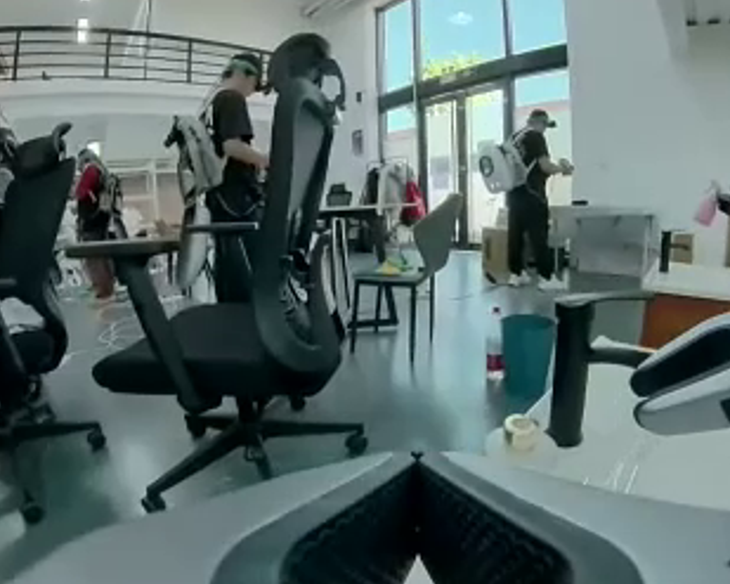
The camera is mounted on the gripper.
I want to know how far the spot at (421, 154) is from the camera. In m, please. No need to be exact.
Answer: 5.2m
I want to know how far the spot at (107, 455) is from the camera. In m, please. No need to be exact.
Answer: 1.1m
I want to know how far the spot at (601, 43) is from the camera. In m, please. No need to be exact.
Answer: 2.7m
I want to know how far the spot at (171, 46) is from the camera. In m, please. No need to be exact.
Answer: 4.2m
